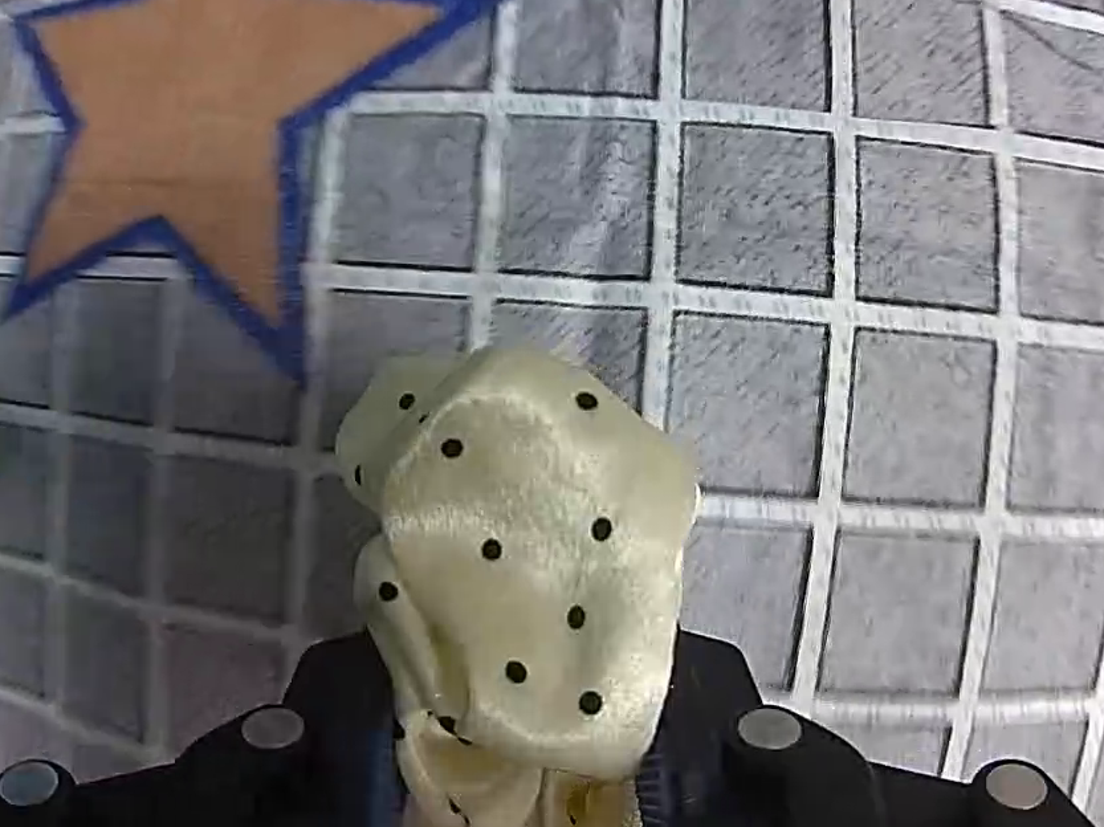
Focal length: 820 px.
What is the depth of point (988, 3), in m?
0.160
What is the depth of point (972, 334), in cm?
15.8
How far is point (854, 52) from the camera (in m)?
0.166
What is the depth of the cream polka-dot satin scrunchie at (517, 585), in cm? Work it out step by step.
Physical span ~ 3.8 cm
Edge pixels: (374, 639), (678, 608)
Span in pixels = sqrt((678 - 374)**2 + (639 - 608)**2) = 306 px
Distance from the camera = focal length * physical span / span in pixels = 820 * 3.8 / 306 = 10.2 cm
